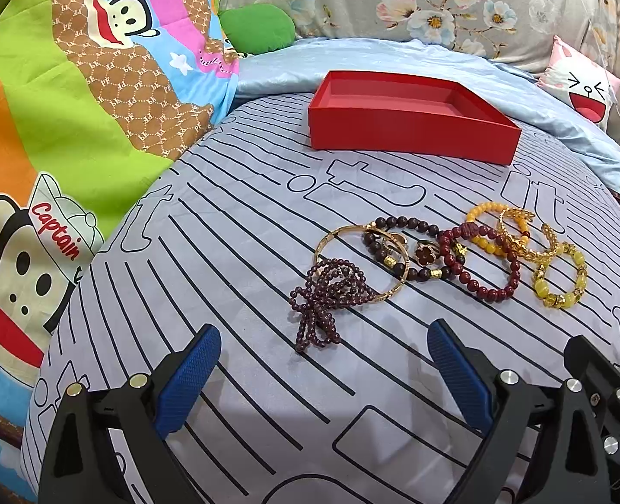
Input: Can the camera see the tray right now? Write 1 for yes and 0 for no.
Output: 1
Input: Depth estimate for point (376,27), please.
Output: 824 mm
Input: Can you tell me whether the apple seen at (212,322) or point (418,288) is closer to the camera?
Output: can't see any apple
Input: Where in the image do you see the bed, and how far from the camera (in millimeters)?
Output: (235,243), 188 mm
